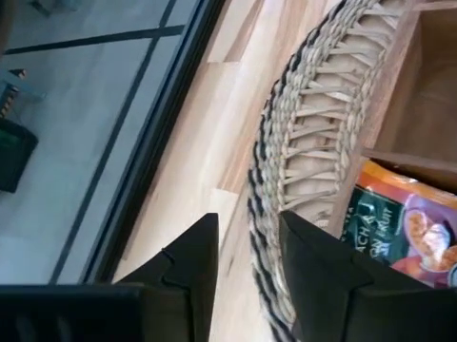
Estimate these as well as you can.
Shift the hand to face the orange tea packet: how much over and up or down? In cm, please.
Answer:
right by 8.1 centimeters, then down by 1.3 centimeters
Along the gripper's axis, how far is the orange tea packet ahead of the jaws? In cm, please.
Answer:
1.1 centimeters
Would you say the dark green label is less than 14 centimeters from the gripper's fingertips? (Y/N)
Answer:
Y
